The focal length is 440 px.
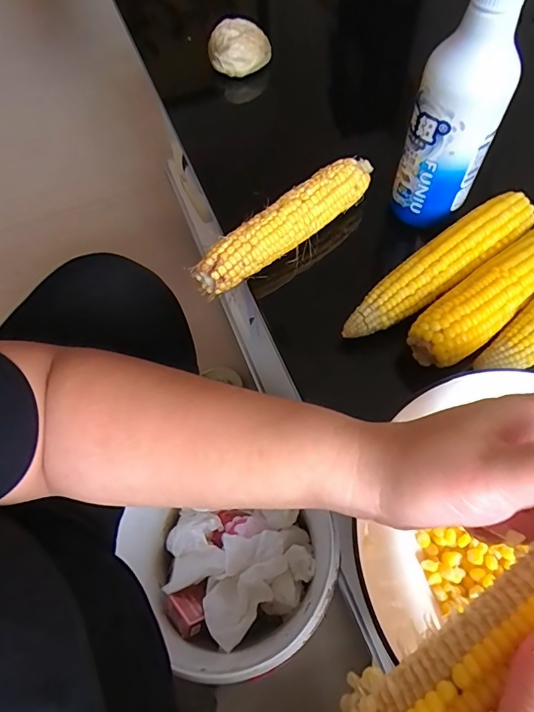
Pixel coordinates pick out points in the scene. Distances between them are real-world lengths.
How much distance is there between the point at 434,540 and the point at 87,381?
0.744 feet

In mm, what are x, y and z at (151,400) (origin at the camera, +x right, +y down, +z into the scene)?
(-63, 24, 242)

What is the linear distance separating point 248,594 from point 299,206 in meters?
0.498

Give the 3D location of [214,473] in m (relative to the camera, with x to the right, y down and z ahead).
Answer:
(-0.027, 0.060, 0.227)

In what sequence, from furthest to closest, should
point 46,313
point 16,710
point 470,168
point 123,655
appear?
point 46,313, point 470,168, point 123,655, point 16,710

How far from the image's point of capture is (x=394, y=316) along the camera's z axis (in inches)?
13.77

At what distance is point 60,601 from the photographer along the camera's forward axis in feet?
0.755

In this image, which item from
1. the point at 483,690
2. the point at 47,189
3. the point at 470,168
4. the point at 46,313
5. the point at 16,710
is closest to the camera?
the point at 483,690

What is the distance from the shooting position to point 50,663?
198 mm

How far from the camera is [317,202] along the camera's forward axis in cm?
39.3

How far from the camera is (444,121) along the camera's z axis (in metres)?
0.329

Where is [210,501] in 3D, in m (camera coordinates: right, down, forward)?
(-0.031, 0.080, 0.243)

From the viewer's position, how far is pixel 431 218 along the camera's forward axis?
1.340ft

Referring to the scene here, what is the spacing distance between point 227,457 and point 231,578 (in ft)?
1.491

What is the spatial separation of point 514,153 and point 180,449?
7.365ft

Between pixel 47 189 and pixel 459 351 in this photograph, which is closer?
pixel 459 351

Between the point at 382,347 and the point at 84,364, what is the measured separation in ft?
0.753

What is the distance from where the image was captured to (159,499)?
0.834ft

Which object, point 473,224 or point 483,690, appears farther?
point 473,224

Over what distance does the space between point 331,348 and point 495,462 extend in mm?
210

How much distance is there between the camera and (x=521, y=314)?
33.6cm

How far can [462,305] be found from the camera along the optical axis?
1.065ft

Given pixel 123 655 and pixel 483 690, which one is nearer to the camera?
pixel 483 690
